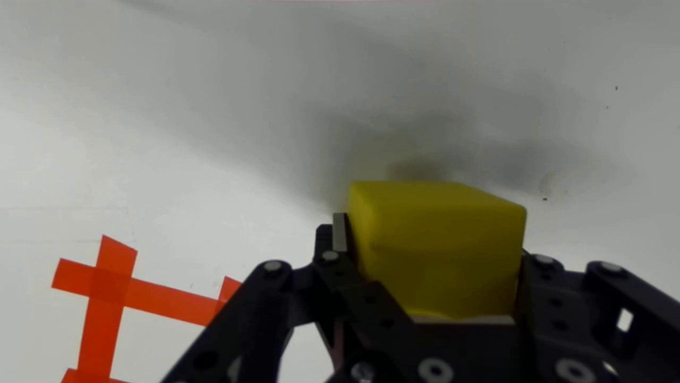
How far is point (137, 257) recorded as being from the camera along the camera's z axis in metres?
0.187

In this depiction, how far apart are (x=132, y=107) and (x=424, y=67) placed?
0.135 metres

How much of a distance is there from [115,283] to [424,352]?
0.177 m

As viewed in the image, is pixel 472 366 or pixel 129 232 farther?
pixel 129 232

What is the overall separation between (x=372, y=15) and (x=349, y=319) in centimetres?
12.9

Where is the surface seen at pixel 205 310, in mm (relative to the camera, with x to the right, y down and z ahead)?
(-69, 64, 195)

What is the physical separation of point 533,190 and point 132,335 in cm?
22.4

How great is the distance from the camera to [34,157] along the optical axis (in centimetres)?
17.3

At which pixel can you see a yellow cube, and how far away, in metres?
(441,250), 0.117 metres

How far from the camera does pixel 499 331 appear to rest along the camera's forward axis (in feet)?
0.285

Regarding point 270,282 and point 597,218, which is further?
point 597,218

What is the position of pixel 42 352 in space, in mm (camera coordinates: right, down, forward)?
(-161, 89, 201)

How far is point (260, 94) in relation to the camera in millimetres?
167

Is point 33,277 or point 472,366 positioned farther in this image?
point 33,277

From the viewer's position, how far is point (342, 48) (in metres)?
0.162

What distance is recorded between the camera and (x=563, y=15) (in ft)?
0.522

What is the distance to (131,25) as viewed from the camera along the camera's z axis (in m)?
0.159

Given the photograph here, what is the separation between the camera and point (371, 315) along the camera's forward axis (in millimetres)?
88
